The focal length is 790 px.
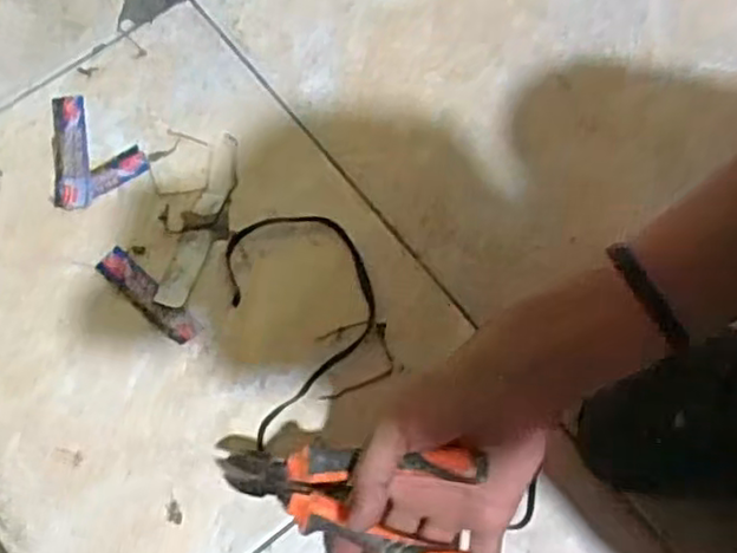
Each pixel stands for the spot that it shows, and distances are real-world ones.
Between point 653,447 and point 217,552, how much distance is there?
29.3 centimetres

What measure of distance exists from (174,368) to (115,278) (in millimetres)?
83

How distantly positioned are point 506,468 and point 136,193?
0.347m

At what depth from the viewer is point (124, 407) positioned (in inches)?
21.70

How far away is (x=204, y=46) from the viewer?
654mm

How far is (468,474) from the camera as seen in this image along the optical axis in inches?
16.53

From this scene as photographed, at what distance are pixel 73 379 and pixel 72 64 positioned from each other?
10.55 inches

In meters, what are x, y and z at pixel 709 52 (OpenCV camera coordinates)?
(0.281, -0.185, 0.664)

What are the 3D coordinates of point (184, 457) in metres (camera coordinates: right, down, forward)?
(-0.126, 0.124, 0.539)

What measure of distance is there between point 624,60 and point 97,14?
44.1 cm

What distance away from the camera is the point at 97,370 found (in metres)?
0.559

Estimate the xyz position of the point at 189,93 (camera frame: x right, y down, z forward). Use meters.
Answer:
(-0.145, -0.148, 0.637)

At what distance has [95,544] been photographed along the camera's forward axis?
51.7 centimetres

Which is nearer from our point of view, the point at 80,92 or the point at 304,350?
the point at 304,350

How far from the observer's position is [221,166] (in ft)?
2.011

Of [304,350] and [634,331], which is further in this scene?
[304,350]

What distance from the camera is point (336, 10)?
663mm

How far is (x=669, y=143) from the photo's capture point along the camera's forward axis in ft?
2.018

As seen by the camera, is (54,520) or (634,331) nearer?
(634,331)

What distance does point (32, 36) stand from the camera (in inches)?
25.29

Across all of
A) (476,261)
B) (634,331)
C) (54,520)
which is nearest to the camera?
(634,331)

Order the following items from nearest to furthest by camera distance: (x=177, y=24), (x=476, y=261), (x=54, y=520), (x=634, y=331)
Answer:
(x=634, y=331) < (x=54, y=520) < (x=476, y=261) < (x=177, y=24)

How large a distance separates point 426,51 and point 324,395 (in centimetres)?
28.7
